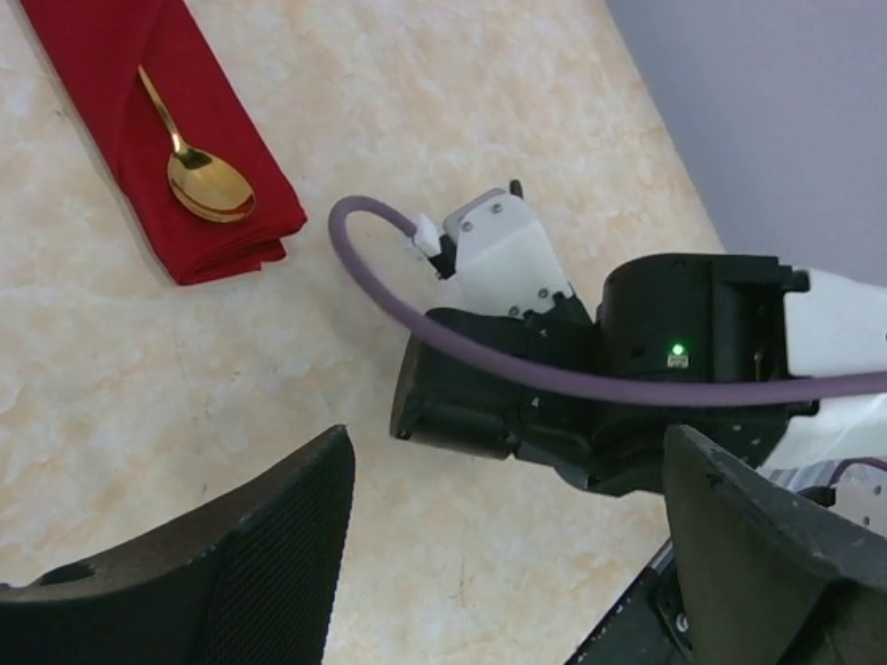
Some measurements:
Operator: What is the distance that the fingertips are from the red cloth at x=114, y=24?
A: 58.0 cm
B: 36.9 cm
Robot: B
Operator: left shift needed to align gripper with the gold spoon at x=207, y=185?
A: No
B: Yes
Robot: B
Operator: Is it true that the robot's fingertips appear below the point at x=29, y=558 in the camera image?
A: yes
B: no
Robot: B
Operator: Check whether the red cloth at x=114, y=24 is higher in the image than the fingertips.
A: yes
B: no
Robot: A
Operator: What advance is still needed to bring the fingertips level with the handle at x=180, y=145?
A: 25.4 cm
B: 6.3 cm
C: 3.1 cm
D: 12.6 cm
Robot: A
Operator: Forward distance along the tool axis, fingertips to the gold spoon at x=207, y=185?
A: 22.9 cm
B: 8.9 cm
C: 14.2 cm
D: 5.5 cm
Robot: A
